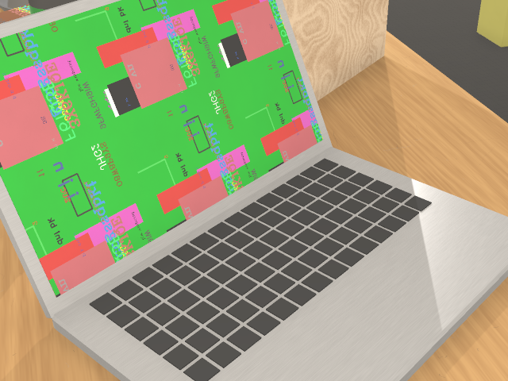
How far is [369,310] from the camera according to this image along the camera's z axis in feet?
1.63

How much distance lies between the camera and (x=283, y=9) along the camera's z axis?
0.66m

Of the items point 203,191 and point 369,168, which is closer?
point 203,191

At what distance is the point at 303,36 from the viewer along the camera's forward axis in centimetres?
73.4

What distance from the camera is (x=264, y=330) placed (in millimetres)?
482

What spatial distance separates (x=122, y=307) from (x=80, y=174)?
0.10 meters

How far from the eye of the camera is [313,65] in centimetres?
76.9

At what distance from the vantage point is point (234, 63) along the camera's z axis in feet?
2.02

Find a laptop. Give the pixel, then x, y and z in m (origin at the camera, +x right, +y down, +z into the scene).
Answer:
(219, 204), at (-0.028, 0.011, 0.599)

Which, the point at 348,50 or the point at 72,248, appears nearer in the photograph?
the point at 72,248

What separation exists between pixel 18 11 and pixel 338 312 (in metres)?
0.58

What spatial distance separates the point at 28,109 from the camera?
496 mm

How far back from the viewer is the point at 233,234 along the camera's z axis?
572mm

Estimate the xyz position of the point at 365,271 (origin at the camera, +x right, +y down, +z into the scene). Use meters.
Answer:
(0.081, 0.059, 0.532)

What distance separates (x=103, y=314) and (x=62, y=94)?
15.5cm

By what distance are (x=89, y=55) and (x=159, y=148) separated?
0.285ft

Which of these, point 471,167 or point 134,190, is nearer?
point 134,190

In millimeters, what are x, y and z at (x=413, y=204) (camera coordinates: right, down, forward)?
(130, 11, 603)
